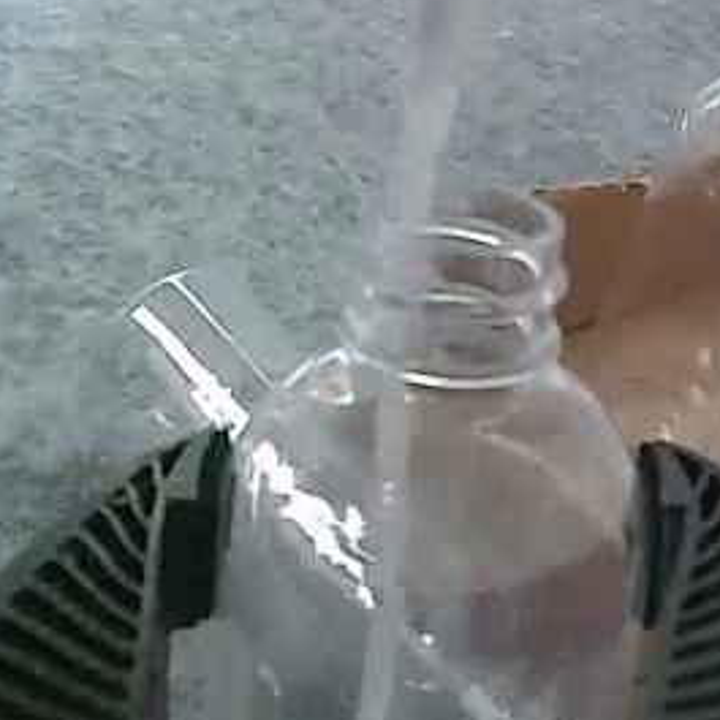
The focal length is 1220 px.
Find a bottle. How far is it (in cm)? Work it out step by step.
Location: (425, 694)
Edges: (230, 528), (629, 533)
Size in pixels = sqrt((629 - 230)^2 + (533 - 528)^2) = 399 px
True size ≈ 4.1 cm
Depth = focal length * true size / size in pixels = 1220 * 4.1 / 399 = 12.5 cm
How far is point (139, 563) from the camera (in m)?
0.110
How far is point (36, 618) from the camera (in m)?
0.100
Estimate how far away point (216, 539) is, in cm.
12.5
